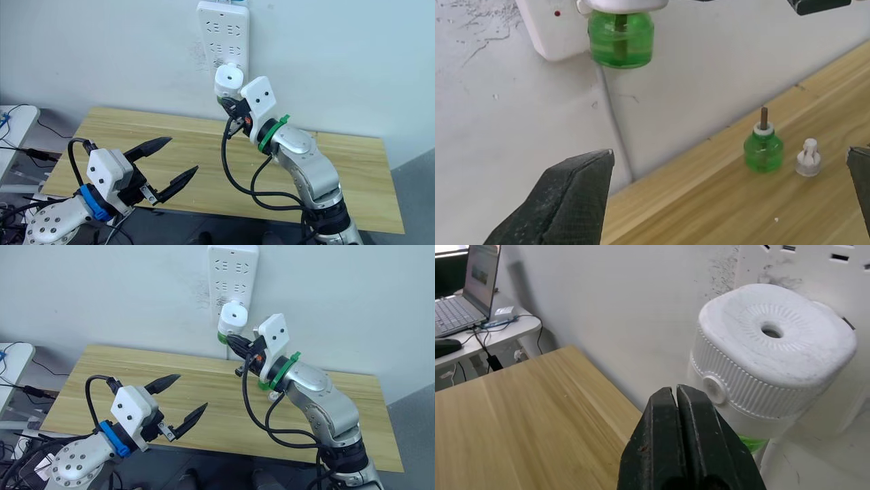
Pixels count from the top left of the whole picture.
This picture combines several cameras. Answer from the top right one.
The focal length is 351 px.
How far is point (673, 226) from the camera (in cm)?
34.6
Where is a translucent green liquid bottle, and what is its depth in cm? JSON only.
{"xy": [621, 36], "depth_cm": 20.7}
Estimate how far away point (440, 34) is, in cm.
24.3
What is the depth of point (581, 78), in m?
0.337
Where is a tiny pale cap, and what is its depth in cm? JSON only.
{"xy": [808, 161], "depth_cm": 36.5}
